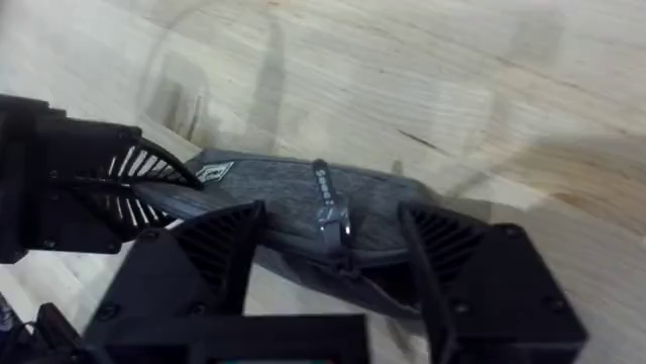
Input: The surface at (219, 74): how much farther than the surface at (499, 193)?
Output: approx. 11.4 cm
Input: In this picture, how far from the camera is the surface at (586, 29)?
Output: approx. 21.3 cm
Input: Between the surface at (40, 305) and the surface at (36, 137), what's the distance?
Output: approx. 37.1 cm
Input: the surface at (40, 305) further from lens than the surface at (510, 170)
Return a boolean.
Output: true
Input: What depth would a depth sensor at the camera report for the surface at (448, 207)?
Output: approx. 24.8 cm
